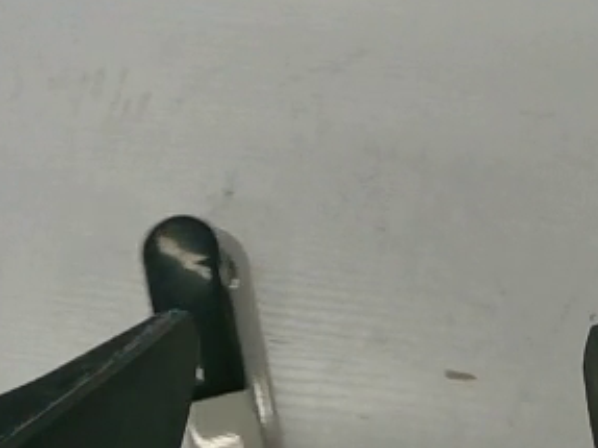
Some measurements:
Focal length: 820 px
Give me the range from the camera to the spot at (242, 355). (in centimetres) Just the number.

28.8

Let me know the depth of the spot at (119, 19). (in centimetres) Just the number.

37.4

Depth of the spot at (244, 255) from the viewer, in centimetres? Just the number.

34.7

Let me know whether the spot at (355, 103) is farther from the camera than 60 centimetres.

No.

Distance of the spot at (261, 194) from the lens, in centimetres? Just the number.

35.4

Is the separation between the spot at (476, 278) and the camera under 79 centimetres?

Yes.

